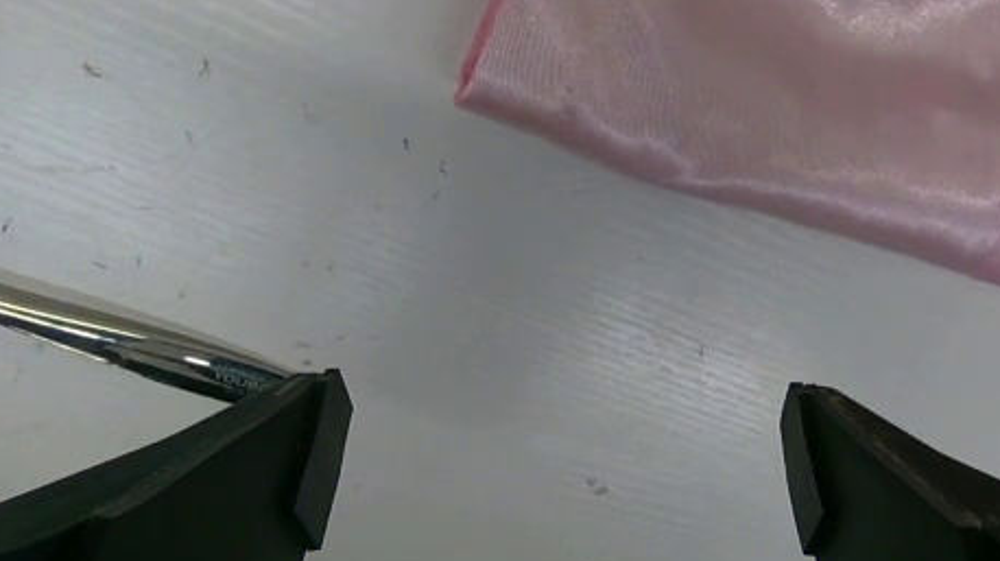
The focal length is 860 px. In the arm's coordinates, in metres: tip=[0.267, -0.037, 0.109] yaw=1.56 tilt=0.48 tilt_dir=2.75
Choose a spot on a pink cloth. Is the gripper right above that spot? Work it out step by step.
Pink cloth: at (878, 5)
Going straight down, the gripper lands at: (506, 210)
Error right in the image ≈ 0.097 m
Error up in the image ≈ 0.054 m
Image right, in the arm's axes = (cos(yaw), sin(yaw)) = (cos(1.56), sin(1.56)) = (0.011, 1.000)
Image up, in the arm's axes = (-sin(yaw), cos(yaw)) = (-1.000, 0.011)
Move = error right · image right + error up · image up = 0.097 · (0.011, 1.000) + 0.054 · (-1.000, 0.011) = (-0.053, 0.098) m
New position = tip + move = (0.267, -0.037) + (-0.053, 0.098) = (0.214, 0.061) m
Distance to move = √((-0.053)² + 0.098²) = 0.111 m
Lined up (within 0.02 m)? 0.111 ≥ 0.02, so no
